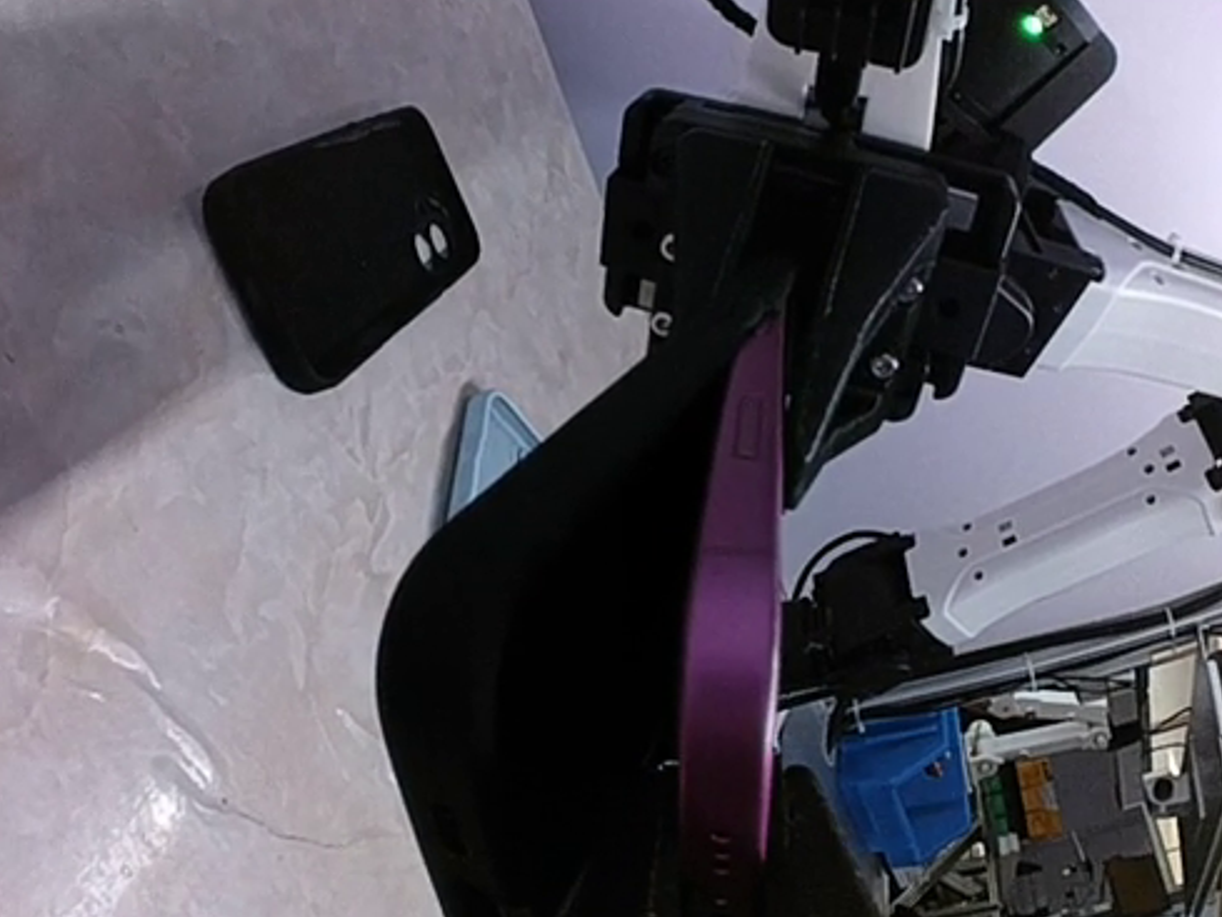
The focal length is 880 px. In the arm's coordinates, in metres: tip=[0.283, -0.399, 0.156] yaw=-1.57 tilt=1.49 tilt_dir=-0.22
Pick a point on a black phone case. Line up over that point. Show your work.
Black phone case: pixel (343, 231)
Where the gripper would land: (39, 820)
Error right in the image ≈ 0.002 m
Error up in the image ≈ 0.217 m
Image right, in the arm's axes = (cos(yaw), sin(yaw)) = (cos(-1.57), sin(-1.57)) = (0.001, -1.000)
Image up, in the arm's axes = (-sin(yaw), cos(yaw)) = (1.000, 0.001)
Move = error right · image right + error up · image up = 0.002 · (0.001, -1.000) + 0.217 · (1.000, 0.001) = (0.217, -0.002) m
Goal = tip + move = (0.283, -0.399) + (0.217, -0.002) = (0.500, -0.401) m
Distance to move = √(0.217² + (-0.002)²) = 0.217 m
Already lined up (within 0.02 m)? 0.217 ≥ 0.02, so no
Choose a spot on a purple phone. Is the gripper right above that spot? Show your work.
Purple phone: pixel (733, 613)
Where the gripper would land: (39, 820)
Error right in the image ≈ -0.038 m (measured parallel to the ground, though from here the point appears right of the landing spot)
Error up in the image ≈ -0.001 m
Image right, in the arm's axes = (cos(yaw), sin(yaw)) = (cos(-1.57), sin(-1.57)) = (0.001, -1.000)
Image up, in the arm's axes = (-sin(yaw), cos(yaw)) = (1.000, 0.001)
Move = error right · image right + error up · image up = -0.038 · (0.001, -1.000) + (-0.001) · (1.000, 0.001) = (-0.001, 0.038) m
Goal = tip + move = (0.283, -0.399) + (-0.001, 0.038) = (0.282, -0.361) m
Distance to move = √((-0.001)² + 0.038²) = 0.038 m
Lined up (within 0.02 m)? 0.038 ≥ 0.02, so no
